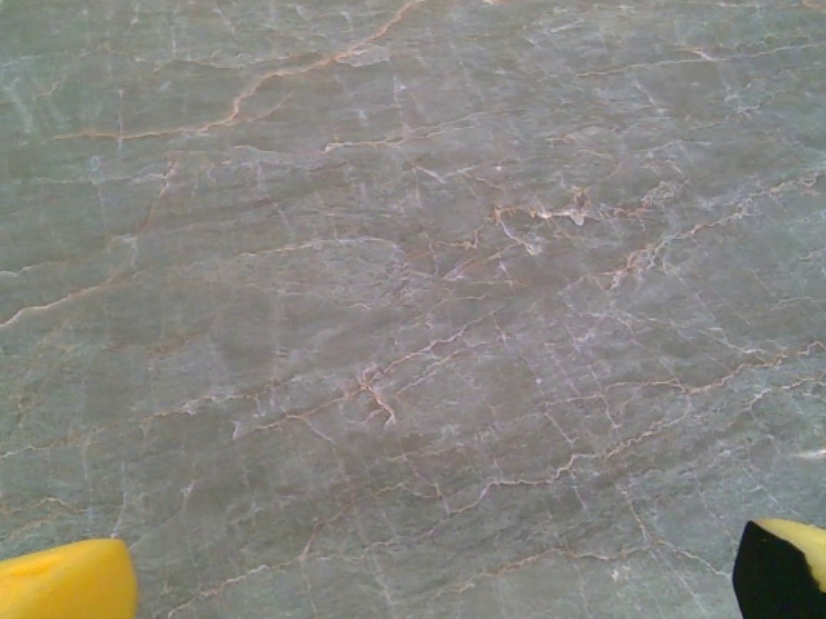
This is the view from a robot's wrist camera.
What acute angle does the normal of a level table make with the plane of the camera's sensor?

Approximately 55°

